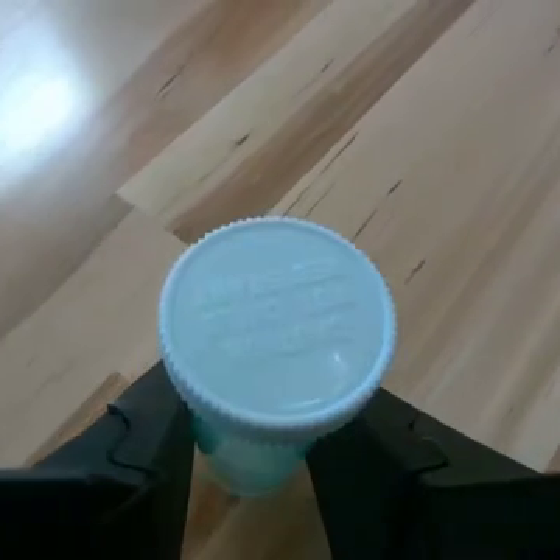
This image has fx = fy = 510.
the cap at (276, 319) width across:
28 millimeters
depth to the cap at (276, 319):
59 millimeters
